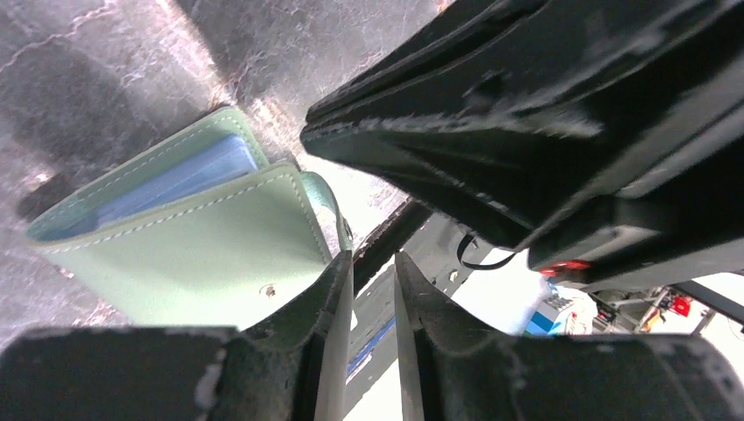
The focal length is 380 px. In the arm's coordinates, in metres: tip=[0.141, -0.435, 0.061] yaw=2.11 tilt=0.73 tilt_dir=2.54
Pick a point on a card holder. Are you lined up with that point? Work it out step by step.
Card holder: pixel (205, 260)
Going straight down, the gripper lands at: (304, 203)
Error right in the picture: about -0.054 m
Error up in the picture: about 0.015 m (as if seen from straight overhead; perspective puts the point's pixel below the landing spot)
Picture right, in the arm's axes = (cos(yaw), sin(yaw)) = (cos(2.11), sin(2.11)) = (-0.513, 0.858)
Picture up, in the arm's axes = (-sin(yaw), cos(yaw)) = (-0.858, -0.513)
Move = error right * picture right + error up * picture up = -0.054 * (-0.513, 0.858) + 0.015 * (-0.858, -0.513) = (0.015, -0.054) m
Target = tip + move = (0.141, -0.435) + (0.015, -0.054) = (0.156, -0.489) m
Length of the move = sqrt(0.015^2 + (-0.054)^2) = 0.056 m
Lined up (within 0.02 m)? 0.056 >= 0.02, so no
